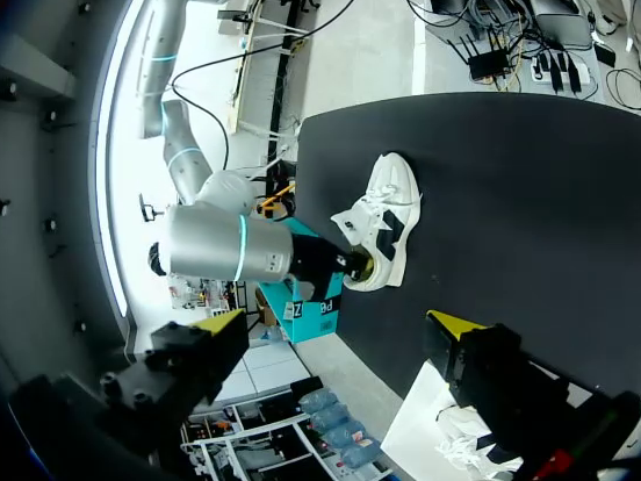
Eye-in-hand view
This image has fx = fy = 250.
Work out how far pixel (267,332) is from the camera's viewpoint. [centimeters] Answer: Around 333.4 cm
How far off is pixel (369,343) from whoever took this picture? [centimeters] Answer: Around 63.0 cm
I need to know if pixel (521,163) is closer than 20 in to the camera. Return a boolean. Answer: True
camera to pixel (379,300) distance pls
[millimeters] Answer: Around 583 mm
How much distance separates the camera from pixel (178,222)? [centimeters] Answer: Around 27.4 cm
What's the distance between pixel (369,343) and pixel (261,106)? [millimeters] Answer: Around 3315 mm
